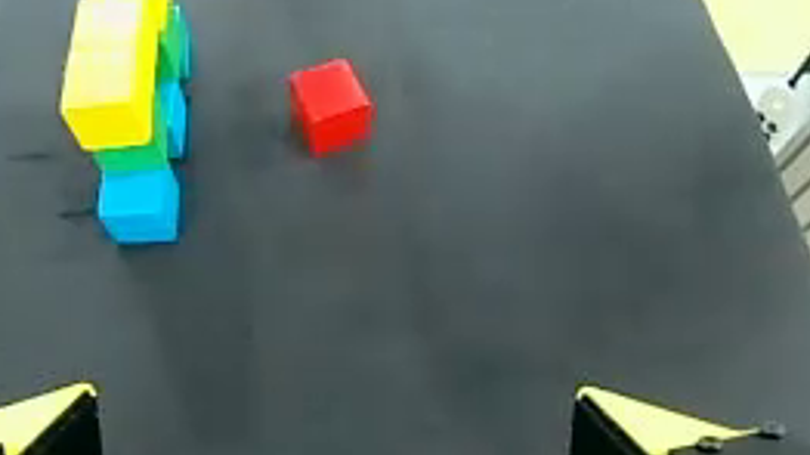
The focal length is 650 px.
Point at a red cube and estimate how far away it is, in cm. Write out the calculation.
Pixel: (326, 97)
Edge pixels: (317, 65), (344, 147)
Size in pixels = sqrt((344 - 317)^2 + (147 - 65)^2) = 86 px
Physical size ≈ 4.2 cm
Distance from the camera = focal length * physical size / size in pixels = 650 * 4.2 / 86 = 31.7 cm
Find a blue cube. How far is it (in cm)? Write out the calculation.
Pixel: (134, 199)
Edge pixels: (97, 211), (177, 204)
Size in pixels = sqrt((177 - 97)^2 + (211 - 204)^2) = 80 px
Physical size ≈ 3.7 cm
Distance from the camera = focal length * physical size / size in pixels = 650 * 3.7 / 80 = 30.1 cm
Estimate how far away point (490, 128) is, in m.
0.332
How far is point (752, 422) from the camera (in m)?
0.243
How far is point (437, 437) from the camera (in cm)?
25.2
